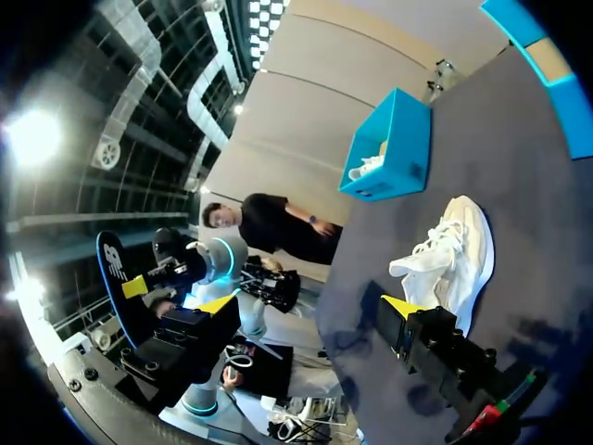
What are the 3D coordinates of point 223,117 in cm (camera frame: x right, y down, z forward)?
(-285.4, -367.9, 528.5)

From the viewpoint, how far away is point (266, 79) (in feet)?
5.14

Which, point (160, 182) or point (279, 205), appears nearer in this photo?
point (279, 205)

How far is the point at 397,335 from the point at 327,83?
2.16m

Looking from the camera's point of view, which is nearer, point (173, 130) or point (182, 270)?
point (182, 270)

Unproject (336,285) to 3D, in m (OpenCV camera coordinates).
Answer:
(0.124, 0.261, 0.860)

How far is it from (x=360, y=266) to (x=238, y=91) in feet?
22.01

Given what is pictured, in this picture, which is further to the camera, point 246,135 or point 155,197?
point 155,197

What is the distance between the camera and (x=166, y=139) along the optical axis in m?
3.91

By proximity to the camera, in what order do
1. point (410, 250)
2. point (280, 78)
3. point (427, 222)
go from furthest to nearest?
point (280, 78) → point (410, 250) → point (427, 222)

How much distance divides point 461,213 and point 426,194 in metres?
0.21

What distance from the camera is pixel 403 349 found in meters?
0.07

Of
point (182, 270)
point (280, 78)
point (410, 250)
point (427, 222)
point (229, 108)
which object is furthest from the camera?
point (229, 108)

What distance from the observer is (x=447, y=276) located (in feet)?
0.68

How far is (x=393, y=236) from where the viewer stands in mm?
542

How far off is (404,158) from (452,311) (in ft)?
1.25

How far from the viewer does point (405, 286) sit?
27.0 centimetres

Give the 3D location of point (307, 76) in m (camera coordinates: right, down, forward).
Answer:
(-0.025, -1.552, 1.561)

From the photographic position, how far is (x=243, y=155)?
5.778 ft

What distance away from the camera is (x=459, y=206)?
0.25 m

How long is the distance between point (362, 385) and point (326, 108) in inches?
82.61

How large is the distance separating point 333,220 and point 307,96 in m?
1.29

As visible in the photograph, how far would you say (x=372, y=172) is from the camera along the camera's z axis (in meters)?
0.48
